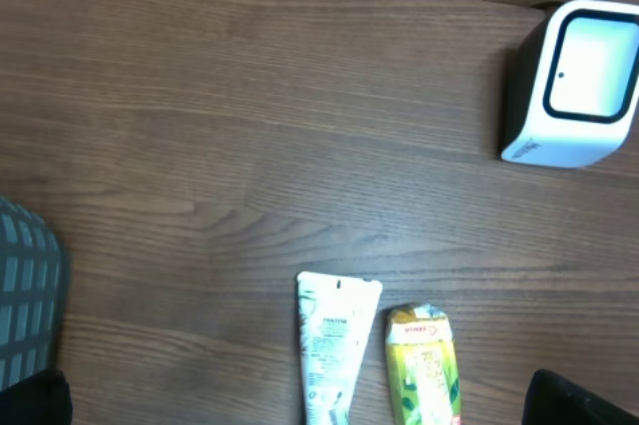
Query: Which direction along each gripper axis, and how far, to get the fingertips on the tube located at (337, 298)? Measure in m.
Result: Using the gripper's own axes, the move from the fingertips to the tube located at (337, 298) is 0.041 m right, 0.144 m down and 0.256 m forward.
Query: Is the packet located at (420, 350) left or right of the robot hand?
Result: From what I can see, right.
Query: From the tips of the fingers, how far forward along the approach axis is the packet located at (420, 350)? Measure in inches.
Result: Roughly 8.5 in.
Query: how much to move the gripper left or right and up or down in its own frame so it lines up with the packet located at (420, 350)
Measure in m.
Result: It's 0.109 m right and 0.171 m down in the gripper's frame.
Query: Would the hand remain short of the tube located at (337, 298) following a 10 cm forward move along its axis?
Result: yes
